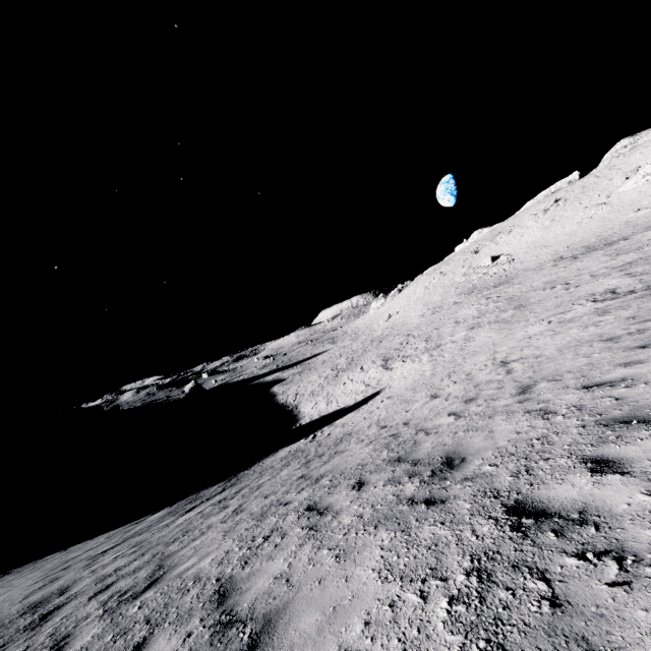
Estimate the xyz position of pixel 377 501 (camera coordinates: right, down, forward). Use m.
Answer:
(0.85, 2.88, 5.31)

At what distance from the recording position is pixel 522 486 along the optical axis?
12.8 ft

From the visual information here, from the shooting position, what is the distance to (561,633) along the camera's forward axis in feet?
6.64

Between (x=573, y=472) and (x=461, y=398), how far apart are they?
758 centimetres

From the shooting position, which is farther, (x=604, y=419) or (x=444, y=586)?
(x=604, y=419)

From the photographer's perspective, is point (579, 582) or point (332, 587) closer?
point (579, 582)

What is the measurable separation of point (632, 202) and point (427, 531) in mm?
52378

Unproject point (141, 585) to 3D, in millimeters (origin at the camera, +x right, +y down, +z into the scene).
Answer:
(-3450, 4884, 6117)

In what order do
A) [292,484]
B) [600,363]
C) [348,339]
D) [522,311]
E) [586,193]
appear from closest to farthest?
[600,363] < [292,484] < [522,311] < [586,193] < [348,339]

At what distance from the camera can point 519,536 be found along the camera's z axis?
305cm

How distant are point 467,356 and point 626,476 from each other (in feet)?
59.6

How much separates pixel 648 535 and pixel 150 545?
1129cm

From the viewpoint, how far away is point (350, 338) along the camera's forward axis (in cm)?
7394

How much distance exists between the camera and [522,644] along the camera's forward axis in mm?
2064

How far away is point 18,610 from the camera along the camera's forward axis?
7.71 meters

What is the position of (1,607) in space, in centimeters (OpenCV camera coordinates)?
(-863, 752, 867)

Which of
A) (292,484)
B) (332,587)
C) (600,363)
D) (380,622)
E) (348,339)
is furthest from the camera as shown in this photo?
(348,339)

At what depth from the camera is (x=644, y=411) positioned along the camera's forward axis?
4.28 metres

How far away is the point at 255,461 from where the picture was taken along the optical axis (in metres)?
22.1

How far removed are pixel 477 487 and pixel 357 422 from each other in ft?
49.3

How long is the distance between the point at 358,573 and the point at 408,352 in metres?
31.3

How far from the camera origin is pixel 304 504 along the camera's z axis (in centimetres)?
686

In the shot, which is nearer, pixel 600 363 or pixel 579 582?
pixel 579 582
